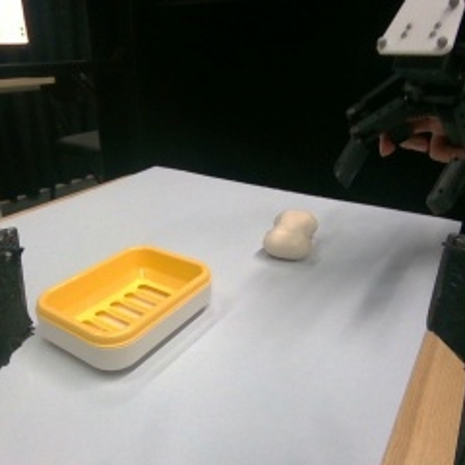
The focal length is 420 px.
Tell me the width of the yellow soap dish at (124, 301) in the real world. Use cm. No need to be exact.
13 cm
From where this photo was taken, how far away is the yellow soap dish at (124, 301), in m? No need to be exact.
0.37 m
